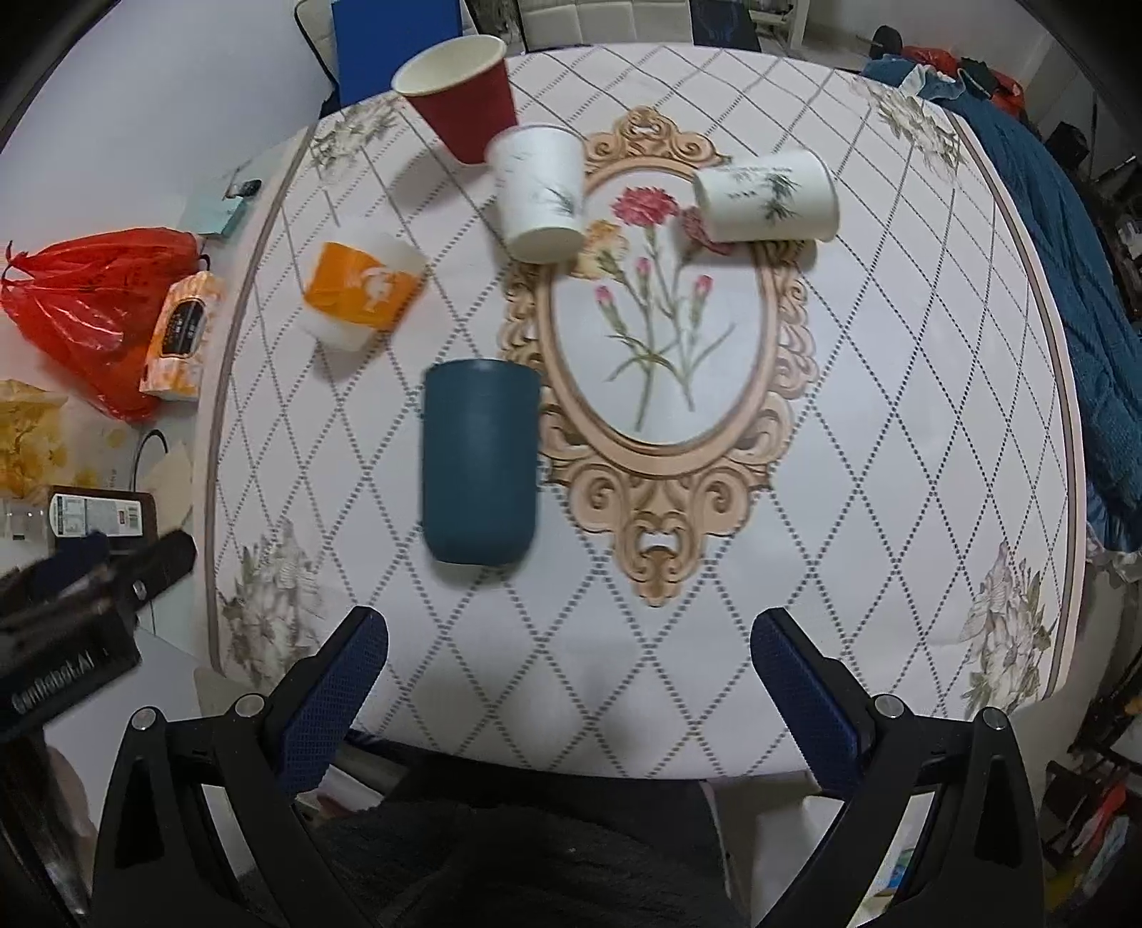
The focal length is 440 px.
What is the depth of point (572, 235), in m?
0.24
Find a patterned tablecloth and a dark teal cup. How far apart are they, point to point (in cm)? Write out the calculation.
Patterned tablecloth: at (714, 572), depth ≈ 24.7 cm
Dark teal cup: at (478, 463), depth ≈ 21.8 cm
Gap across the image ≈ 14.6 cm
Depth gap = 24.7 − 21.8 = 2.9 cm
Distance = √(gap across the image² + depth gap²) = √(14.6² + 2.9²) = 14.9 cm
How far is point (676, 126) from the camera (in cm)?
27.2
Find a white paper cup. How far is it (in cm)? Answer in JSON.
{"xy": [539, 193], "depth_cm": 22.6}
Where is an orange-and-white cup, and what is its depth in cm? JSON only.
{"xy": [360, 289], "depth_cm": 24.4}
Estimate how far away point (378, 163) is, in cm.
32.2
